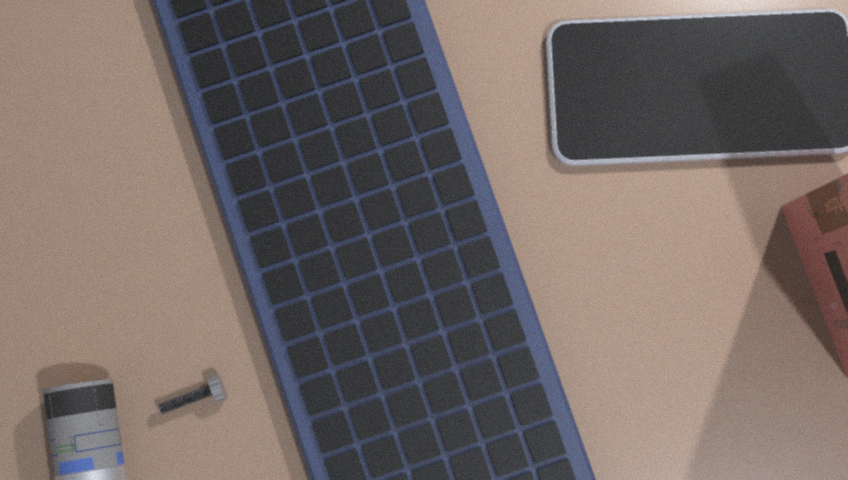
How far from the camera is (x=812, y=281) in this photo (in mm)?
634

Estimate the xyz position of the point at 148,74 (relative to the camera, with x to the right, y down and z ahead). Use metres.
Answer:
(-0.141, -0.084, 0.651)

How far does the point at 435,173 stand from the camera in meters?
0.63

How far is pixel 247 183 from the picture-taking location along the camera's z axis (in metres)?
0.63

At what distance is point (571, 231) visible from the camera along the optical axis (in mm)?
642

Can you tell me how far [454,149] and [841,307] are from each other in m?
0.20

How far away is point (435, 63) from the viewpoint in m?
0.64

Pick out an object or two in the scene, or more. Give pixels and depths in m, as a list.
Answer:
- phone (698,87): 0.642 m

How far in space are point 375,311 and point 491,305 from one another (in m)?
0.06

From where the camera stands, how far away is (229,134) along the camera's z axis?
630 mm

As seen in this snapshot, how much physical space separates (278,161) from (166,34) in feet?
0.28

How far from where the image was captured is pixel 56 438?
0.60m

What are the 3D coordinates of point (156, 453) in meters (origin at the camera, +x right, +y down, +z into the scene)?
(-0.132, 0.105, 0.630)

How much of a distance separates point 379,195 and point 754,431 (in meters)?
0.22

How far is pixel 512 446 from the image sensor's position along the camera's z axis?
0.61m
